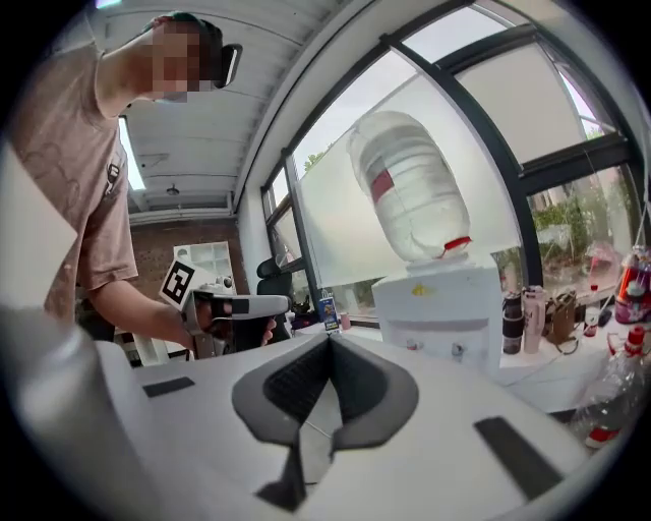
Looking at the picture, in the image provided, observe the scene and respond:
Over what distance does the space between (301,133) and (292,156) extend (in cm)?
32.5

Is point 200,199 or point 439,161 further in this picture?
point 200,199

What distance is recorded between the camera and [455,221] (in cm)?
29.3

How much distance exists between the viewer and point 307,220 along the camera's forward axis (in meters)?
1.66

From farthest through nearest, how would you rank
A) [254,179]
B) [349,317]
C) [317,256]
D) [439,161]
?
1. [254,179]
2. [317,256]
3. [349,317]
4. [439,161]

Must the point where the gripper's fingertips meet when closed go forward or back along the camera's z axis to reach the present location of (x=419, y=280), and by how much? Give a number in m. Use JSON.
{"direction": "forward", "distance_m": 0.196}

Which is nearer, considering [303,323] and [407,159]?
[407,159]

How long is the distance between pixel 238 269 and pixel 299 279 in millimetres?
1639

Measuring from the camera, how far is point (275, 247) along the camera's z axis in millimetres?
2347

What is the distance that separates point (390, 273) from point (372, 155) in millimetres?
818

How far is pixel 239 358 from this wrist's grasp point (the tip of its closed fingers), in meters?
0.06

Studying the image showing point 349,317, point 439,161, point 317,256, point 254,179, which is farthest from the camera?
point 254,179

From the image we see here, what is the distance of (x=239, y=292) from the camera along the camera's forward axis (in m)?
2.75

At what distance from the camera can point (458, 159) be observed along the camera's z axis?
58.1 centimetres

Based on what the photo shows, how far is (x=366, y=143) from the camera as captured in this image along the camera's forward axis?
1.244 feet

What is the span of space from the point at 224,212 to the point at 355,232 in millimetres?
2799

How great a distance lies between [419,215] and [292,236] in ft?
6.01

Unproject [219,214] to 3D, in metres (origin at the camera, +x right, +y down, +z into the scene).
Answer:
(-2.181, -0.857, 2.617)

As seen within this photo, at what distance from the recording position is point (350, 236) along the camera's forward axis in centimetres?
124.6

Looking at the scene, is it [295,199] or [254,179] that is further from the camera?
[254,179]

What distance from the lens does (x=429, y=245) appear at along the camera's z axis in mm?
320

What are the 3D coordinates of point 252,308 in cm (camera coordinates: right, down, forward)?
(-9.9, 6.7, 18.3)

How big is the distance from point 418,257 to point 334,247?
1.07 m

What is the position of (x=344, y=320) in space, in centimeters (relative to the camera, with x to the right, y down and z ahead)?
(12.9, 53.8, 126.6)

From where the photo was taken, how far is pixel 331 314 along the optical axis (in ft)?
4.27

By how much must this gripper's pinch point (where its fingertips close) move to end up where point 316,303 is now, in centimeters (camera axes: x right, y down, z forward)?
(-12.6, 44.1, 149.3)

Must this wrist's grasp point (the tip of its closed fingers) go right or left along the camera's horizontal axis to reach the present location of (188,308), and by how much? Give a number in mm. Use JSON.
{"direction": "left", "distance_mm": 170}
